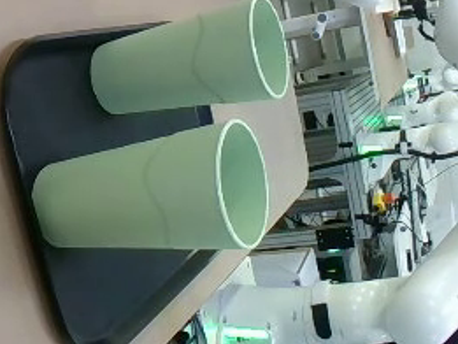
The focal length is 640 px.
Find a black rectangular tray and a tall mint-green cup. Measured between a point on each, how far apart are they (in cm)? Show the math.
Black rectangular tray: pixel (106, 292), depth ≈ 53.1 cm
Tall mint-green cup: pixel (188, 190), depth ≈ 39.3 cm
Difference in the image plane ≈ 12.2 cm
Depth difference = 53.1 − 39.3 = 13.8 cm
Total distance = √(difference in the image plane² + depth difference²) = √(12.2² + 13.8²) = 18.4 cm
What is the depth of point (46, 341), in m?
0.453
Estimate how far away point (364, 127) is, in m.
2.251
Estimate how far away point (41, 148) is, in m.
0.472
